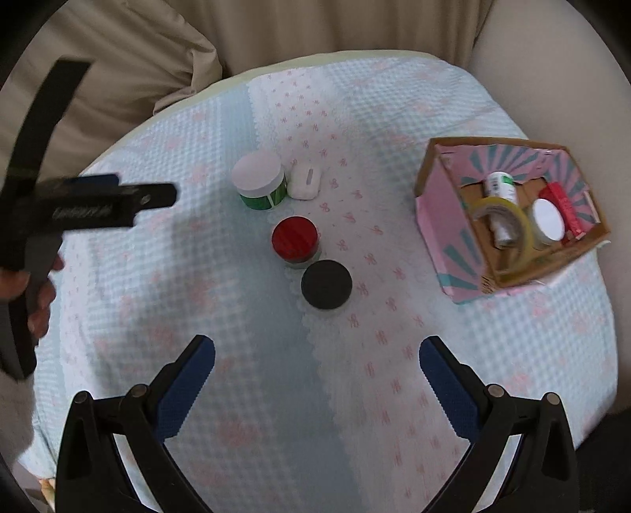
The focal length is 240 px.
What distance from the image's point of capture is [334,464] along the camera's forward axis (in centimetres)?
20.8

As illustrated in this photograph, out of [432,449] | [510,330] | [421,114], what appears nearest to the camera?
[432,449]

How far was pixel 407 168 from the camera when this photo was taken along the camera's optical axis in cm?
31.5

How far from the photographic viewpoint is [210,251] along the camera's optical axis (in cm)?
31.3

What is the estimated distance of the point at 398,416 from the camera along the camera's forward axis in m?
0.221

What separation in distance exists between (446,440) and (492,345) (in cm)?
12.8

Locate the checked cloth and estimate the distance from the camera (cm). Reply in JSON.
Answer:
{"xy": [221, 316], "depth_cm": 28.4}

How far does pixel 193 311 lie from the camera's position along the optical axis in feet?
0.948

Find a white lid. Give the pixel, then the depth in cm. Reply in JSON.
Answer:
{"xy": [258, 180], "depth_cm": 28.1}

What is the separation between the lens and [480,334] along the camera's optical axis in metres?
0.236

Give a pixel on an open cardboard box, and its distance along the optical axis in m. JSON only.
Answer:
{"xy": [453, 233], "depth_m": 0.216}

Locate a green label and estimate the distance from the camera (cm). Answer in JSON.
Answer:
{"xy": [500, 186], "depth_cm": 24.2}

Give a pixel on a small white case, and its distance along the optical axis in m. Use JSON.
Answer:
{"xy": [304, 182], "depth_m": 0.314}

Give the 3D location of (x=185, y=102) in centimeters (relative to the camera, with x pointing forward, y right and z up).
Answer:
(46.4, -34.8, 45.0)

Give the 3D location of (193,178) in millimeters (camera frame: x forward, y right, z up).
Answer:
(359, -211, 158)

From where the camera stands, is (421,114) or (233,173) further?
(421,114)

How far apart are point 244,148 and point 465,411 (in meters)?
0.432

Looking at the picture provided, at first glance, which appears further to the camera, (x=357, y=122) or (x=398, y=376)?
(x=357, y=122)

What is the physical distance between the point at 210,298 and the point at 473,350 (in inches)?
13.24

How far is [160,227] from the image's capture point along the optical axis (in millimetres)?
337

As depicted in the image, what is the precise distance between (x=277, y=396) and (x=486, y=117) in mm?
620

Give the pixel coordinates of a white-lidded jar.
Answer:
[548,221]

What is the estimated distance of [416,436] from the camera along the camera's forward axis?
0.208m
